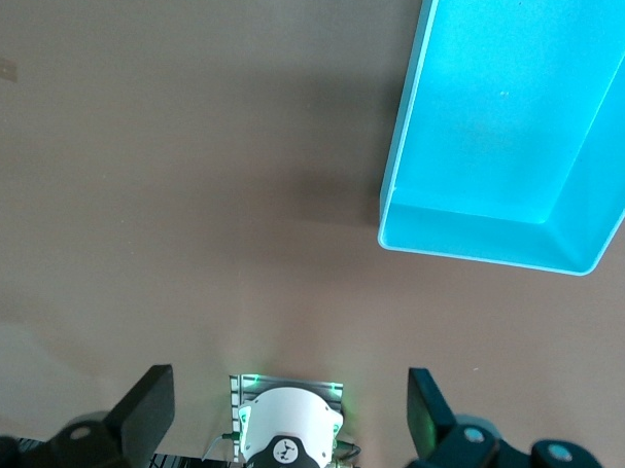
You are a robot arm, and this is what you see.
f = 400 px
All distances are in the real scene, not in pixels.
1. Work out how far the point at (152, 321) is from the point at (242, 399).
22.2 cm
2. How far away from the viewer does the point at (242, 399) sit?
72.4 cm
3. How far is the point at (395, 215) from the point at (548, 296)?
27.8 cm
4. how far away is the point at (152, 321) from the camera in this shot
64.0 cm
5. For my depth test, please say which of the point at (328, 443) and the point at (242, 235) is the farther object.
the point at (328, 443)
6. Which of the point at (395, 215) or the point at (548, 296) is the shorter distance from the camera?
the point at (395, 215)
7. please estimate depth for the point at (249, 218)
53.6 cm
